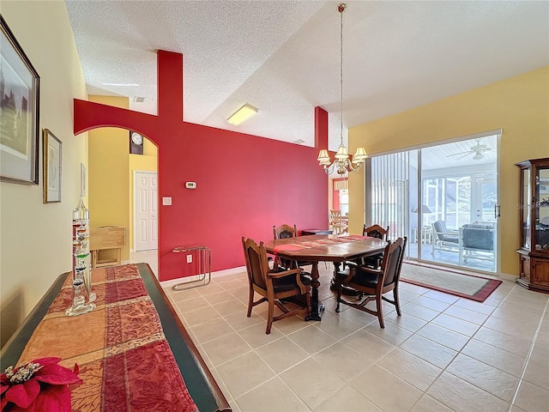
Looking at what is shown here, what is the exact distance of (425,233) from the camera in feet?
16.4

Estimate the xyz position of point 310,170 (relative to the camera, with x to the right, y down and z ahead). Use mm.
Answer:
(792, -792, 5234)

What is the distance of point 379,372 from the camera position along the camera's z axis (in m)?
1.72

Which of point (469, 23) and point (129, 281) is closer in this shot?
point (129, 281)

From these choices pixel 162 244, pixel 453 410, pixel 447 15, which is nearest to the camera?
pixel 453 410

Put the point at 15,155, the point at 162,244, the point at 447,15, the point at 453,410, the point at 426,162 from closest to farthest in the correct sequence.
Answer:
the point at 15,155 < the point at 453,410 < the point at 447,15 < the point at 162,244 < the point at 426,162

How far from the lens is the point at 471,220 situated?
444cm

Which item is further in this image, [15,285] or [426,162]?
[426,162]

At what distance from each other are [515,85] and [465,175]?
1.59 m

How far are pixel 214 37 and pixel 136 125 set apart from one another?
155 centimetres

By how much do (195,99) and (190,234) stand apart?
2743 mm

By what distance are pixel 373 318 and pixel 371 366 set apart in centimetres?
83

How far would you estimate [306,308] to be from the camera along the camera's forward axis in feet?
8.41

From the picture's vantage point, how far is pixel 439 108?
4.44 metres

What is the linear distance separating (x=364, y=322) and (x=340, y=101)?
3.99 meters

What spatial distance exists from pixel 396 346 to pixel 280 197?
128 inches

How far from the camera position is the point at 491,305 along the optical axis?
2816mm

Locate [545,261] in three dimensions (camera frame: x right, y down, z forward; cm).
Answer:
(368, 75, 319)

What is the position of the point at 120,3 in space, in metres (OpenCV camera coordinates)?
(-1.63, -2.15, 2.50)

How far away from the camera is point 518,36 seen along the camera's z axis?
9.56ft

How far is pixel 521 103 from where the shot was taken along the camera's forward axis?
359 cm

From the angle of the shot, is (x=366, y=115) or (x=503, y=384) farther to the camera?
(x=366, y=115)

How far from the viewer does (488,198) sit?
4.17m
